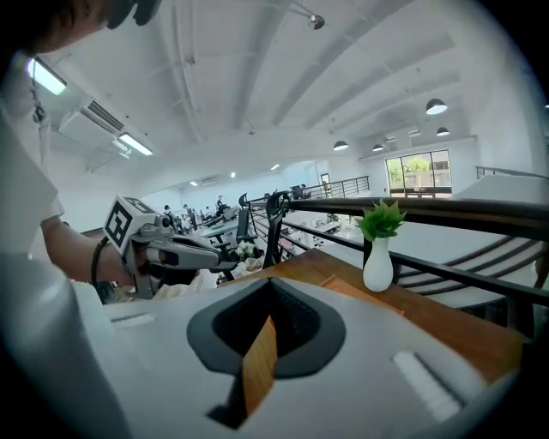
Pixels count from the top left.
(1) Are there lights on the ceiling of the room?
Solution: Yes, there are
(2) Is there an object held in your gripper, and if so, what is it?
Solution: No, nothing clearly held
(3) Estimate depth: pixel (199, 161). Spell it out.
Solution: three hundred eighty-seven centimetres
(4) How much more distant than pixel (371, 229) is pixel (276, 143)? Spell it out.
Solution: four hundred eleven centimetres
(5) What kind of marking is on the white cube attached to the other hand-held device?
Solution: Black-and-white square marker pattern
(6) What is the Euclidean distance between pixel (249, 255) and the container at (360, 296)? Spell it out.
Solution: one hundred fourteen centimetres
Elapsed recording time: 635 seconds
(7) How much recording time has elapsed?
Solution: The elapsed recording time is 635 seconds.
